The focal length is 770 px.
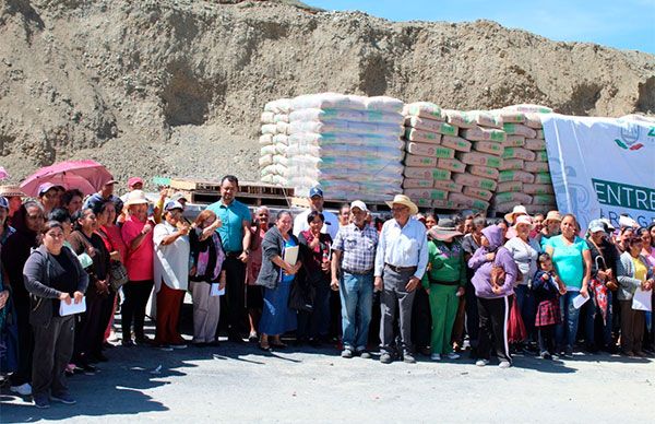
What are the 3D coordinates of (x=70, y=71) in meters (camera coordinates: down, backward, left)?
(-5.16, -28.39, 9.45)

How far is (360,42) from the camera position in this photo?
1278 inches

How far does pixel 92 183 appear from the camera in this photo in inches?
431

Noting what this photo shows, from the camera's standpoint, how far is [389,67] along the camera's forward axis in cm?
3284

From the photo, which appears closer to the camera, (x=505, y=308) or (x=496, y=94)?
(x=505, y=308)

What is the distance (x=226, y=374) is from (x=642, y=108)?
1221 inches

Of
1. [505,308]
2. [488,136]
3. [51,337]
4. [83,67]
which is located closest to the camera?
[51,337]

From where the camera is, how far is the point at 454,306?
885 centimetres

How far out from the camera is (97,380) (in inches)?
276

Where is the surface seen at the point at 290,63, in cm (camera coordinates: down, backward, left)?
(-614, -3206, 152)

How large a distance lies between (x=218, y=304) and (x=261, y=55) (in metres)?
24.5

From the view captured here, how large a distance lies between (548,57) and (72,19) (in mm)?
20259

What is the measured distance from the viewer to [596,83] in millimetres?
34094

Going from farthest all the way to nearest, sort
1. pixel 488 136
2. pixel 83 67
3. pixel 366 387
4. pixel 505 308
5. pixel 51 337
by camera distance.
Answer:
pixel 83 67 > pixel 488 136 > pixel 505 308 > pixel 366 387 > pixel 51 337

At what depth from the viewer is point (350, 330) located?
8719mm

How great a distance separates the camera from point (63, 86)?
27.6 m

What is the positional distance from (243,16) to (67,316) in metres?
27.9

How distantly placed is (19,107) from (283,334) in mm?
20219

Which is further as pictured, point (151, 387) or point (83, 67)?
point (83, 67)

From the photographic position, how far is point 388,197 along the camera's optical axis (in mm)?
10758

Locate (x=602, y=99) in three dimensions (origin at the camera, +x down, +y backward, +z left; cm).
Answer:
(-493, -3406, -1211)

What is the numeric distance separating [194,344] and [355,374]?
2012 millimetres

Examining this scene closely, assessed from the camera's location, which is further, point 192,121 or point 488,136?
point 192,121
